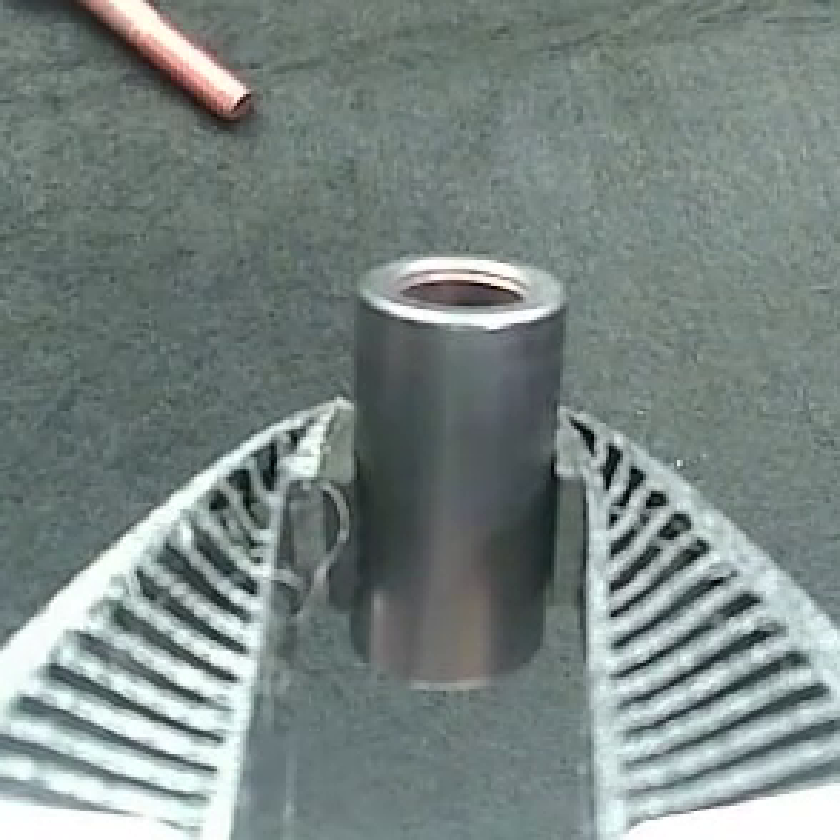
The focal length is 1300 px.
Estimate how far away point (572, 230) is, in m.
0.288
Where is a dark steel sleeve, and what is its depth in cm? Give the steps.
Position in the image: (467, 467)
Edges: (356, 468), (553, 477)
Size in pixels = √((553 − 356)² + (477 − 468)²) = 197 px
True size ≈ 1.8 cm
Depth = focal length × true size ÷ size in pixels = 1300 × 1.8 ÷ 197 = 11.9 cm
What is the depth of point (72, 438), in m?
0.258
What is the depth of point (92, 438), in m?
0.258
